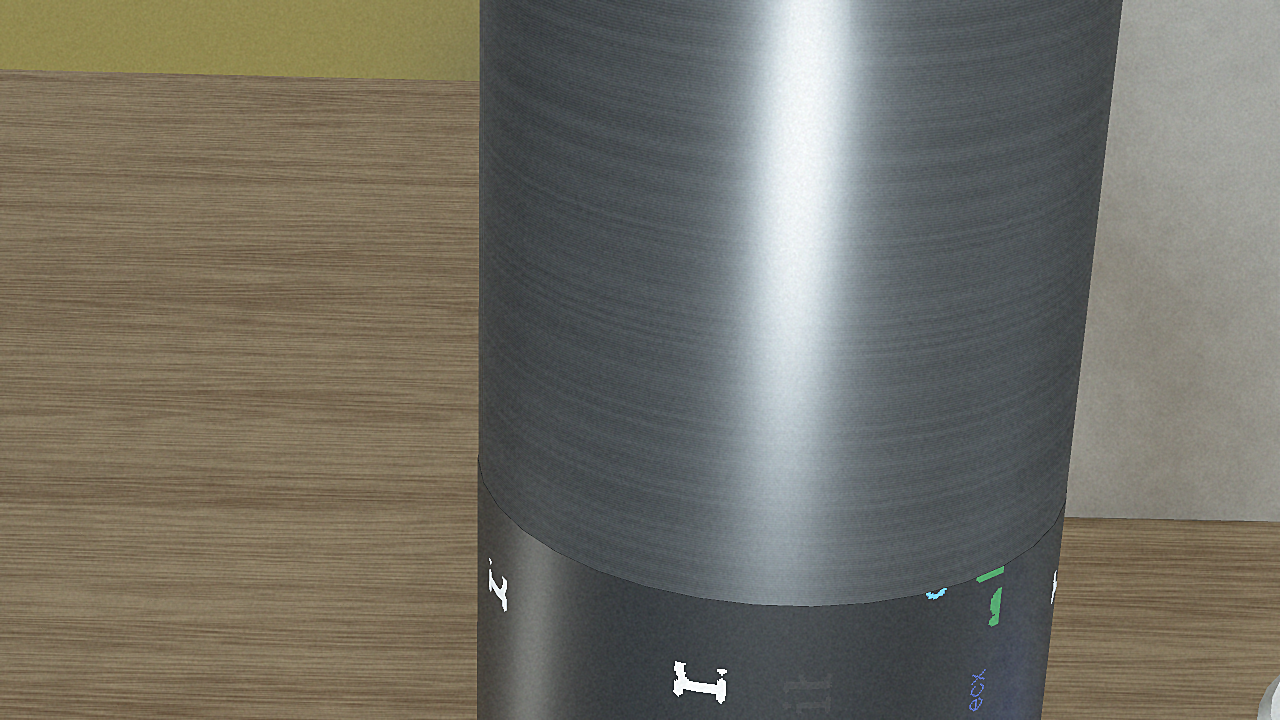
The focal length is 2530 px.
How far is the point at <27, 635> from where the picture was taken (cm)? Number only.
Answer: 324.7
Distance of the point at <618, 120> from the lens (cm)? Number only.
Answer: 31.8
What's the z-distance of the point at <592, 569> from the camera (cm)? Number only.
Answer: 34.7
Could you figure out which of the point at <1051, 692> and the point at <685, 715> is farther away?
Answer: point at <1051, 692>
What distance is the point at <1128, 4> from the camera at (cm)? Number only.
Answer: 328.9
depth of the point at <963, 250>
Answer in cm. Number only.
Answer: 32.3
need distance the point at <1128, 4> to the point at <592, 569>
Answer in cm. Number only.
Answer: 305.1
